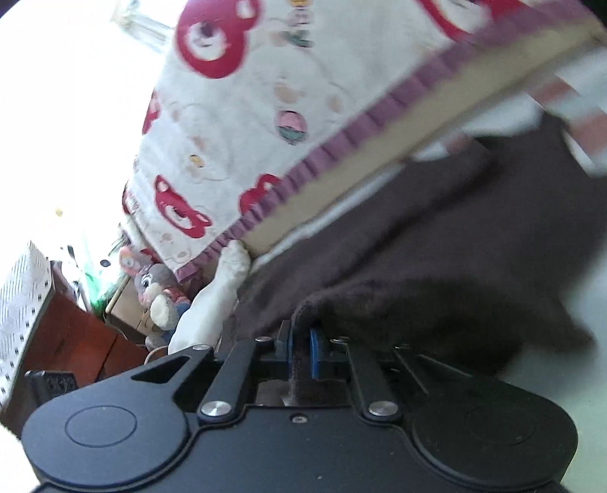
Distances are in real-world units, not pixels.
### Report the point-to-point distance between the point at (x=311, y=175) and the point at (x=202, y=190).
Roughly 0.316 m in a straight line.

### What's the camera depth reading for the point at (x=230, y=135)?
It's roughly 0.560 m from the lens.

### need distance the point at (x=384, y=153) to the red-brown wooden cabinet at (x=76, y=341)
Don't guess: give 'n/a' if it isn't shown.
~1.055 m

